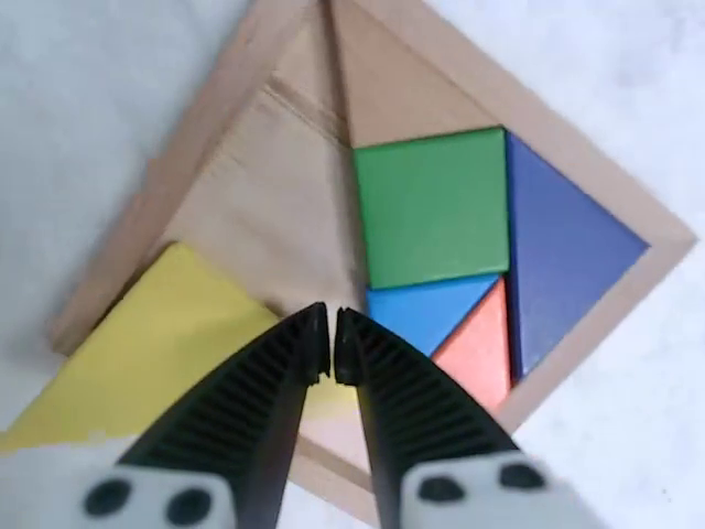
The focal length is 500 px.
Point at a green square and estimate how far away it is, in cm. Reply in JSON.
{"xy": [432, 206], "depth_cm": 12.2}
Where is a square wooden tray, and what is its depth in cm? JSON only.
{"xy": [198, 165], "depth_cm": 12.2}
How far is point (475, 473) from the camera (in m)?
0.077
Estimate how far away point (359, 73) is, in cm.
11.6
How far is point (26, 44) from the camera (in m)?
0.118
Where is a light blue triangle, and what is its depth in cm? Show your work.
Position in the image: (423, 309)
Edge pixels: (432, 283), (440, 343)
Apparent span = √((440 - 432)² + (343 - 283)²) = 61 px
True span ≈ 1.7 cm
Depth = focal length × true span / apparent span = 500 × 1.7 / 61 = 13.9 cm
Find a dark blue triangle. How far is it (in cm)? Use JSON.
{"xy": [563, 248], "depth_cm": 12.7}
